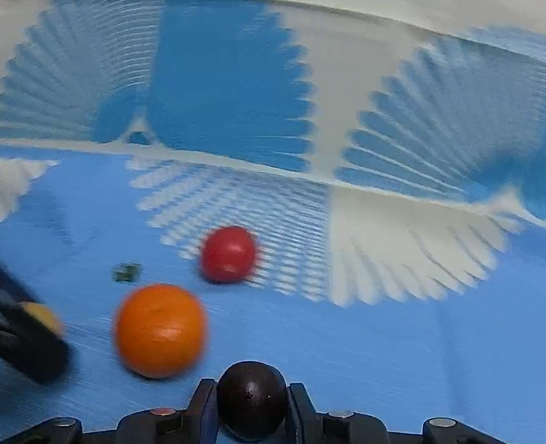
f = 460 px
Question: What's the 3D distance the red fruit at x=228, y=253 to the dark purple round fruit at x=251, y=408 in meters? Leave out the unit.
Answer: 0.110

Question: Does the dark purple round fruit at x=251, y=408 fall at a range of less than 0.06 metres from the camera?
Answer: no

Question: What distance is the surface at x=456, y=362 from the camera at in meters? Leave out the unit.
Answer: 0.185

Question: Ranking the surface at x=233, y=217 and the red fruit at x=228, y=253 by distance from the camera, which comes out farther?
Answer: surface at x=233, y=217

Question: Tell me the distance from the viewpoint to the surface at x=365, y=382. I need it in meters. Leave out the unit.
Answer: 0.174

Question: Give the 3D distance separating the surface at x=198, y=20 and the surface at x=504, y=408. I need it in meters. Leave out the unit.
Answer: 0.320

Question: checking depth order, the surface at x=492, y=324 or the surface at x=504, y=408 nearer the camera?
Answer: surface at x=504, y=408

